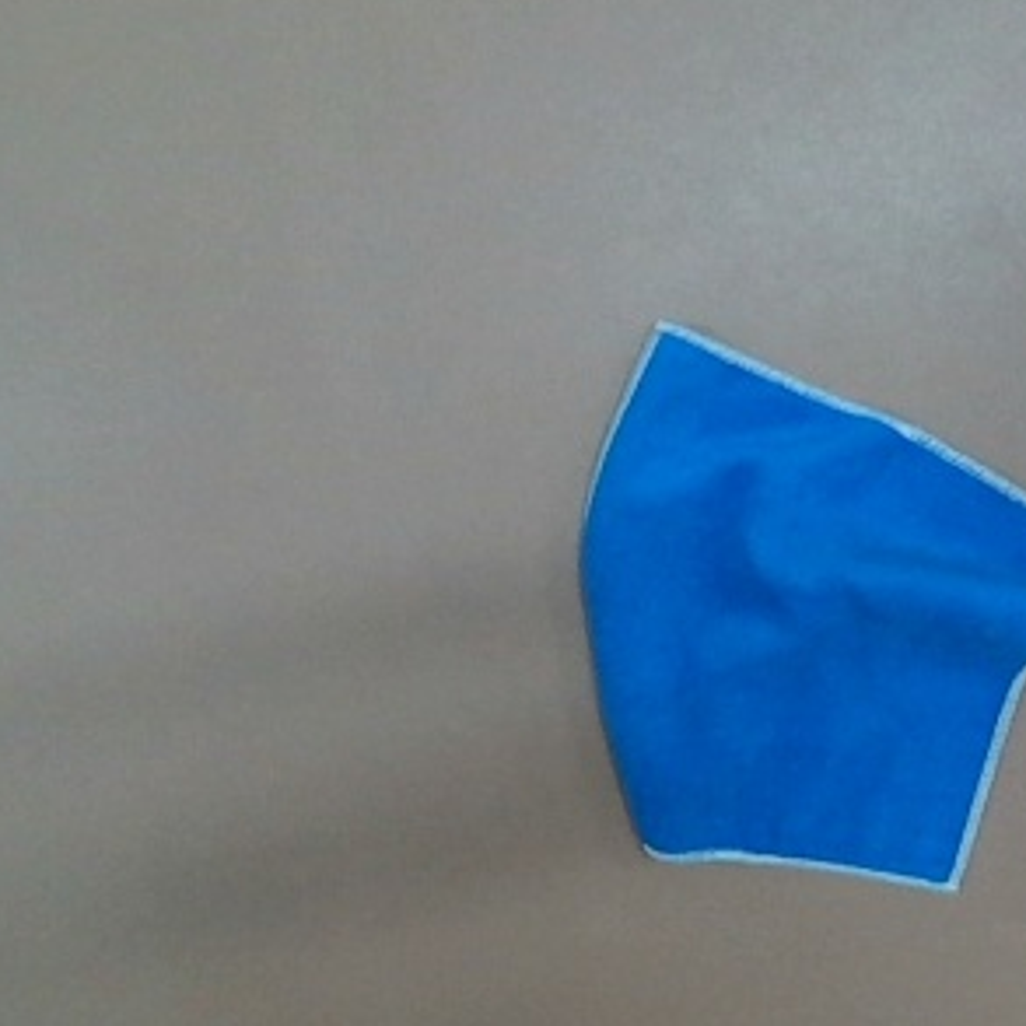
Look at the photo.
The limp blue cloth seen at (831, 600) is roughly 8.5 inches across.
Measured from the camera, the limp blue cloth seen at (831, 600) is 24.0 inches away.
